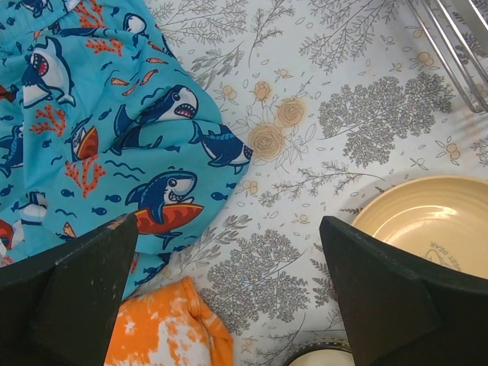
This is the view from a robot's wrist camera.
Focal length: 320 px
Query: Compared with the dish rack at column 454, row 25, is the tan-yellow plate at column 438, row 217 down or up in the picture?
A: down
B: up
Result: A
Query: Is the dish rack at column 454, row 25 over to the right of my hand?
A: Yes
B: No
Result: A
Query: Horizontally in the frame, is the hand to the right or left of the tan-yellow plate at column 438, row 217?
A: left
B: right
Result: A
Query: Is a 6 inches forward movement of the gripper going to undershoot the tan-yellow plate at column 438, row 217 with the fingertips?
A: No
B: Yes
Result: A
